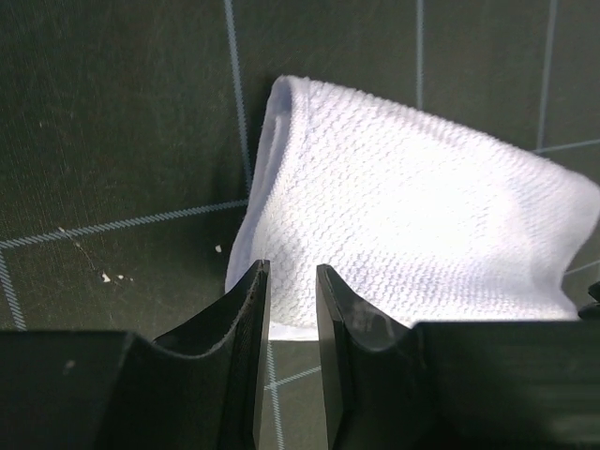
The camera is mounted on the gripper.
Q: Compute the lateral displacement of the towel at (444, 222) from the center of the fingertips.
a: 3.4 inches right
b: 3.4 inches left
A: a
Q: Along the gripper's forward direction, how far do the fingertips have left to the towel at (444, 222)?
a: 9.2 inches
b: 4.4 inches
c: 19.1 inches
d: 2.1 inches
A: d
